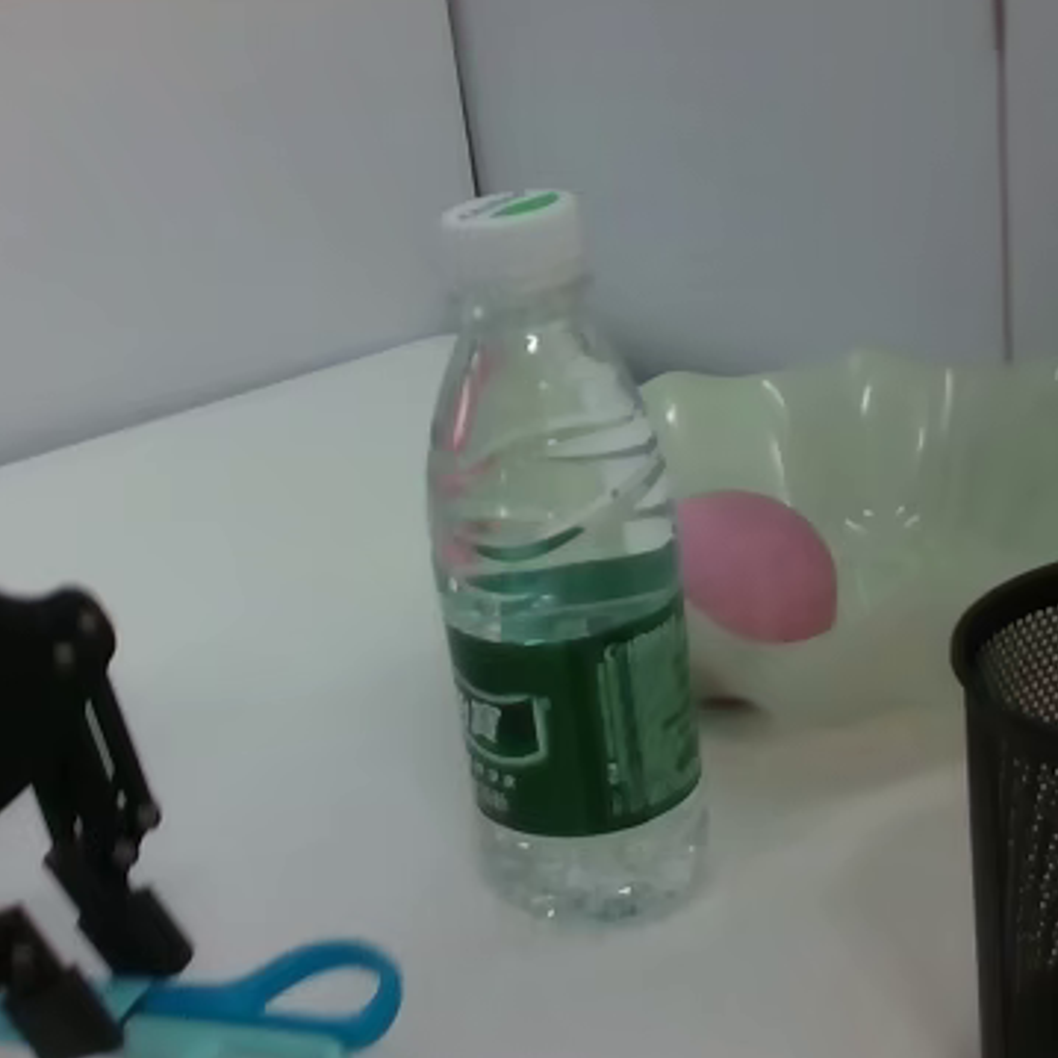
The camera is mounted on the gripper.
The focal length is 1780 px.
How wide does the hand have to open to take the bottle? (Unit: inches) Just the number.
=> 2
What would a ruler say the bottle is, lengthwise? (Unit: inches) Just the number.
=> 7
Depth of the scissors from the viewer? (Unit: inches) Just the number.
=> 15
